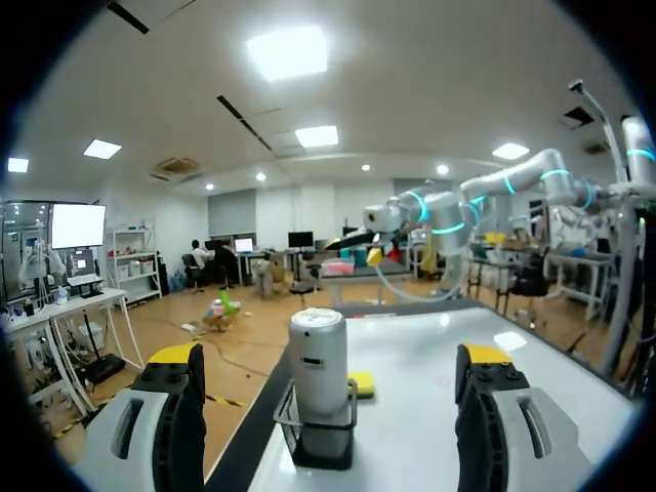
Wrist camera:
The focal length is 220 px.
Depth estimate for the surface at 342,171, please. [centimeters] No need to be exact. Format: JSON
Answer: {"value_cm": 461}
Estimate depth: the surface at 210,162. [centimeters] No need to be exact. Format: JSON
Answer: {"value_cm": 337}
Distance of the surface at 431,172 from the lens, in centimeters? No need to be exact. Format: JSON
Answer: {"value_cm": 464}
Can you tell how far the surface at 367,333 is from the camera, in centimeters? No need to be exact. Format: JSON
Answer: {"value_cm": 57}
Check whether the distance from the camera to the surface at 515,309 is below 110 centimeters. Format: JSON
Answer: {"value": false}
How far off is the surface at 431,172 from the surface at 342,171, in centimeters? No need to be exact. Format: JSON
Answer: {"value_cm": 216}
